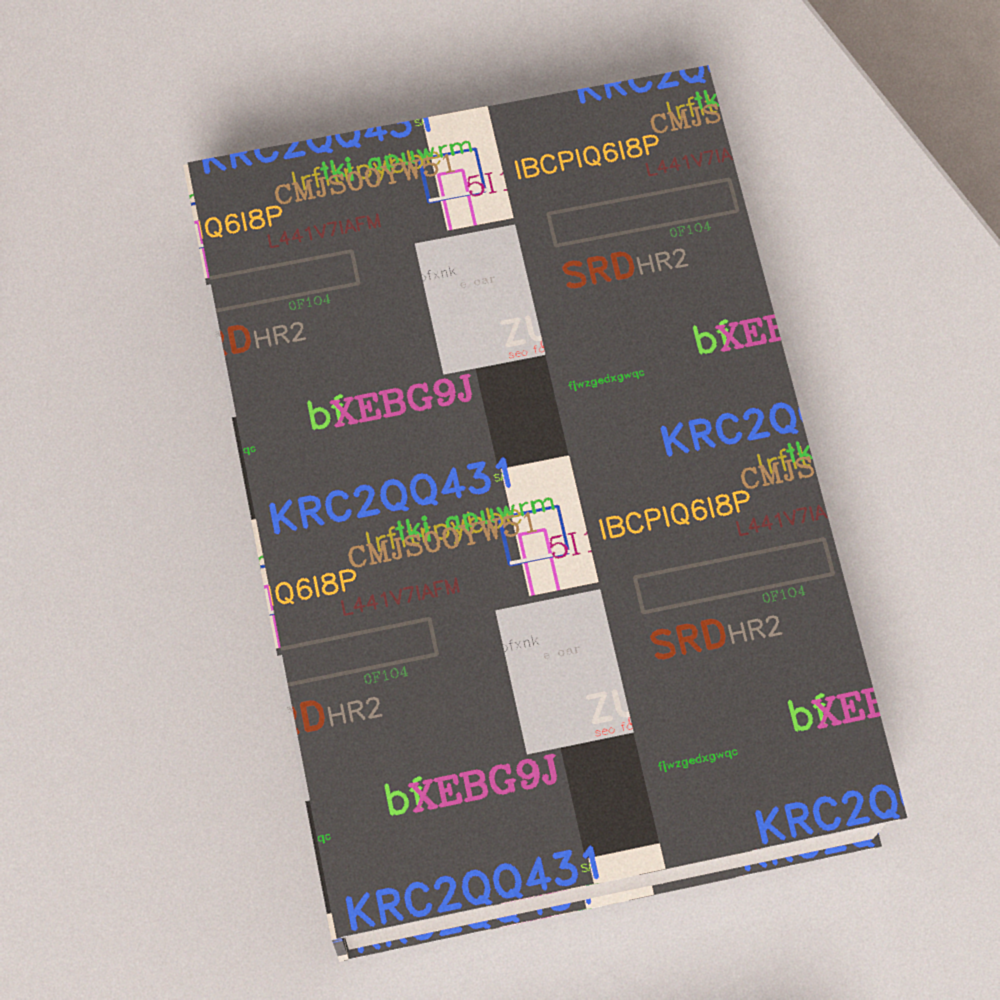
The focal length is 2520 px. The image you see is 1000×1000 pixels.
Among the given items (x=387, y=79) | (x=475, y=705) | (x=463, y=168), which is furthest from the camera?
(x=387, y=79)

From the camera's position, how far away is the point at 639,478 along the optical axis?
532 mm

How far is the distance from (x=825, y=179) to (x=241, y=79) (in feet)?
0.459

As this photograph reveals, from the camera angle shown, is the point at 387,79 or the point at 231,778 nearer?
the point at 231,778

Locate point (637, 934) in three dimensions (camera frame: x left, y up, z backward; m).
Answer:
(-0.029, -0.092, -0.536)

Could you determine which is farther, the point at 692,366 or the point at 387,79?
the point at 387,79

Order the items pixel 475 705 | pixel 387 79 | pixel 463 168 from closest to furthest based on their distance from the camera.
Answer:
1. pixel 475 705
2. pixel 463 168
3. pixel 387 79

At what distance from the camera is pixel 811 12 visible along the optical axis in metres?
0.605

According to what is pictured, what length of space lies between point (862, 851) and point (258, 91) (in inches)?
8.87

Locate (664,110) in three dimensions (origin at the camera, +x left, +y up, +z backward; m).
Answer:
(-0.036, 0.086, -0.558)

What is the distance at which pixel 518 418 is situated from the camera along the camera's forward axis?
53.6 centimetres

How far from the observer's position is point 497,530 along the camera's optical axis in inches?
20.79

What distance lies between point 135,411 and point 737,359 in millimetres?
137

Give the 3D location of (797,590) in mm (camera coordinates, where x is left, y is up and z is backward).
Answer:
(-62, -19, -525)

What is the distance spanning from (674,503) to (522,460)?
33 mm

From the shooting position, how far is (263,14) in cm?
60.3

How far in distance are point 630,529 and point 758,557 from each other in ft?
0.090

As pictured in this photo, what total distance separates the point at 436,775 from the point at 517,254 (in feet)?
0.381

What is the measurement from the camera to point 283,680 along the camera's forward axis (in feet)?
1.702

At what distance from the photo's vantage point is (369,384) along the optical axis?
53.8 cm

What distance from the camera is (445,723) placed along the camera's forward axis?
1.691 ft

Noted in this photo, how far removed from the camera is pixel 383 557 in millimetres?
526
